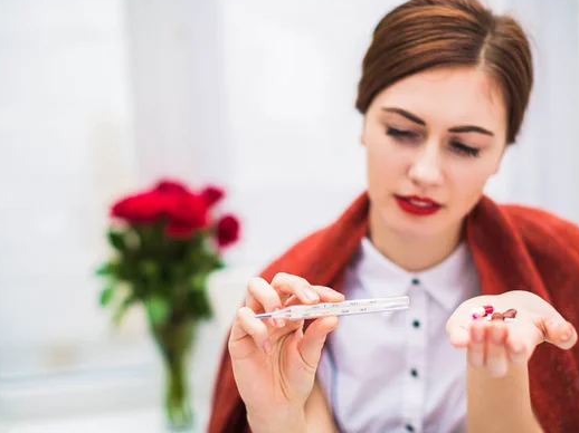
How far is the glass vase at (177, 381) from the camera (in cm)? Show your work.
Edge pixels: (174, 321), (174, 431)
Real size ≈ 22.6 cm
Size in pixels = 431 − 321 = 110 px
Focal length ≈ 540 px
Depth = focal length × real size / size in pixels = 540 × 22.6 / 110 = 110.9 cm
